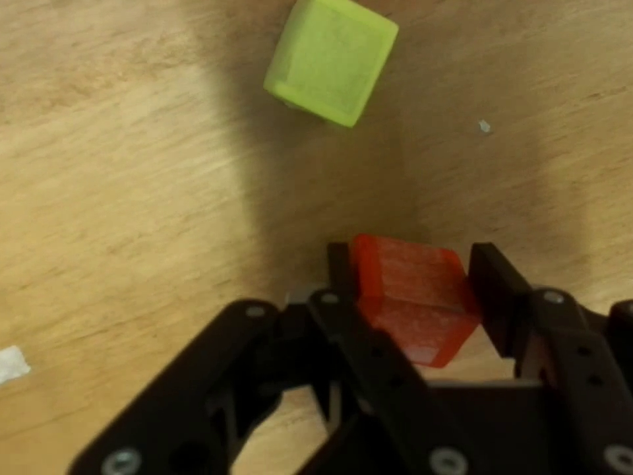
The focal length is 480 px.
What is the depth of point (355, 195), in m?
0.18
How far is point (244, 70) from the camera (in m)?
0.17
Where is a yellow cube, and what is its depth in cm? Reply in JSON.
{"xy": [336, 63], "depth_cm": 14.0}
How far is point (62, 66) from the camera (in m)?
0.17
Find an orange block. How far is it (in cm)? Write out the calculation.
Location: (422, 284)
Edge pixels: (357, 236), (467, 338)
Span in pixels = √((467 - 357)² + (338 - 236)²) = 150 px
Actual span ≈ 4.8 cm
Depth = focal length · actual span / span in pixels = 480 · 4.8 / 150 = 15.4 cm
